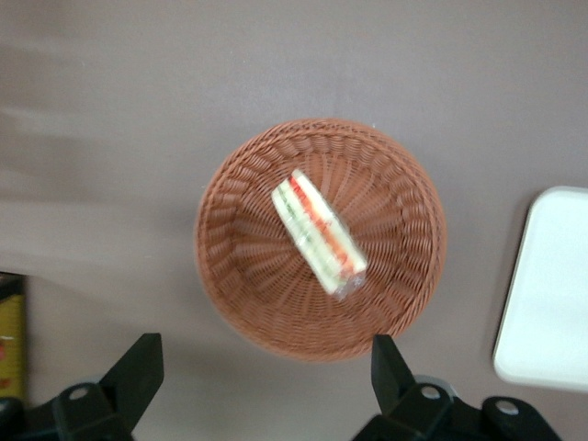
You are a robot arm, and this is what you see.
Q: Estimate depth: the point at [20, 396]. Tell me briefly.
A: The point at [20, 396] sits 51.9 centimetres from the camera.
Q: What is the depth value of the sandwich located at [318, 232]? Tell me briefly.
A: The sandwich located at [318, 232] appears at a camera distance of 36.9 centimetres.
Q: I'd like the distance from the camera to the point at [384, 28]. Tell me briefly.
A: The point at [384, 28] has a depth from the camera of 41.8 centimetres.
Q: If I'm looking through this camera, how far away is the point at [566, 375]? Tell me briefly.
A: The distance from the camera to the point at [566, 375] is 49.3 centimetres.
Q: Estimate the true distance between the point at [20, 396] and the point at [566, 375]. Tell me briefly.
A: Taking depth into account, the point at [20, 396] and the point at [566, 375] are 77.9 centimetres apart.
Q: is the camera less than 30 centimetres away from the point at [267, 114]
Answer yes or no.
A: no
